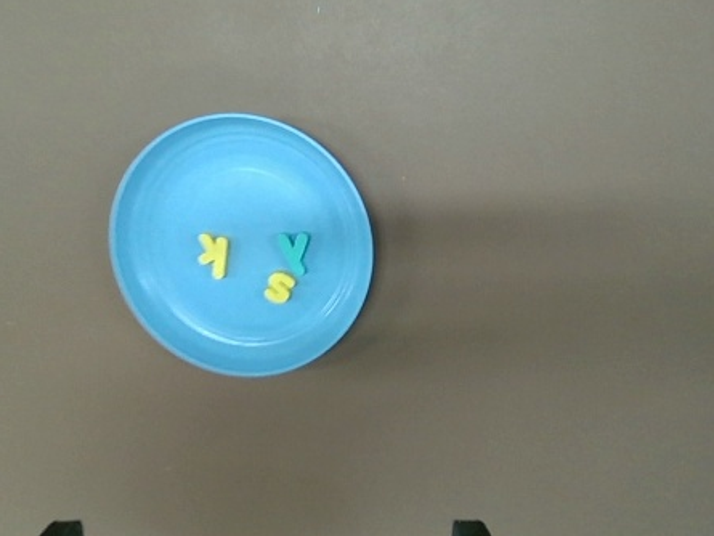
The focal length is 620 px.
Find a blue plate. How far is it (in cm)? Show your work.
Position in the image: (246, 180)
Opposite edges: (145, 149), (337, 341)
Apparent size = √((337 - 145)² + (341 - 149)²) = 272 px
True size ≈ 19.7 cm
Distance from the camera = focal length · true size / apparent size = 620 · 19.7 / 272 = 44.9 cm
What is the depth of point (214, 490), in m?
0.55
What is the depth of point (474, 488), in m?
0.51
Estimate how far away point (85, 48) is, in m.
0.45
